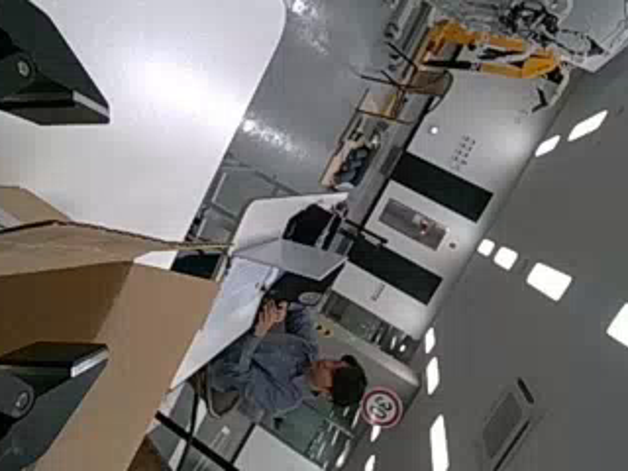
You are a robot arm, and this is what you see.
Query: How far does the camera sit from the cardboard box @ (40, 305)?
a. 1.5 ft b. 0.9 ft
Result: b. 0.9 ft
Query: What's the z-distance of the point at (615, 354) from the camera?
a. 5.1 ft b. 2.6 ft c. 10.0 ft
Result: c. 10.0 ft
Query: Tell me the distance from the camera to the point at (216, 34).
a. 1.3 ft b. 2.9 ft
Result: a. 1.3 ft
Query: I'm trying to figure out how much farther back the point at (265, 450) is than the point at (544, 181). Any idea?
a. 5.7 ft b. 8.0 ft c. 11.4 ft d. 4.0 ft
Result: c. 11.4 ft
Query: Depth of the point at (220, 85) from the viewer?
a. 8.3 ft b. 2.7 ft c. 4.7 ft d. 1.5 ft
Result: d. 1.5 ft
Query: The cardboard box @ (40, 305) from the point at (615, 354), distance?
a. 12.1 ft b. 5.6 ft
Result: a. 12.1 ft
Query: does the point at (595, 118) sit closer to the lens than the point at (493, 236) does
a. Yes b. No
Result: a. Yes
